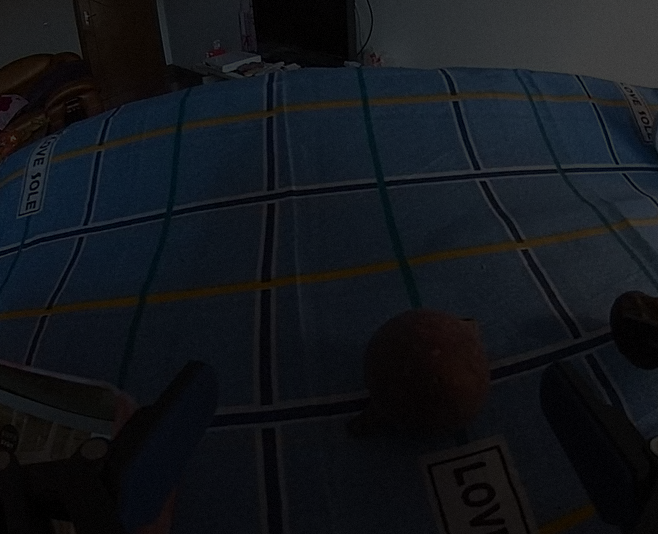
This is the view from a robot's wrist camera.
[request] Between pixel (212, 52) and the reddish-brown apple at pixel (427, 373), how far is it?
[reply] 242.0 centimeters
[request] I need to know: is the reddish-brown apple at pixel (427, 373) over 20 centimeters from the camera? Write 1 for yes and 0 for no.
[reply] 0
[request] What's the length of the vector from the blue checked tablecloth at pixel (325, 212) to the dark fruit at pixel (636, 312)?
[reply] 19.5 centimeters
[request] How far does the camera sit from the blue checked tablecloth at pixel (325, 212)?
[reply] 25.9 centimeters
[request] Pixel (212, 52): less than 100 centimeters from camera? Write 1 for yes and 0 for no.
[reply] 0
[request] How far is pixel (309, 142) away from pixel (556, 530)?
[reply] 28.5 centimeters
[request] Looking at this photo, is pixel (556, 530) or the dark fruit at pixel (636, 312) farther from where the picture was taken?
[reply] The dark fruit at pixel (636, 312)
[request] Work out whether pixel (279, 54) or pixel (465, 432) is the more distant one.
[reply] Pixel (279, 54)
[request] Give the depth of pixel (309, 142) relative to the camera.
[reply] 28.7 centimeters
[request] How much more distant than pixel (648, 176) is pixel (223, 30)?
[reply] 216.8 centimeters
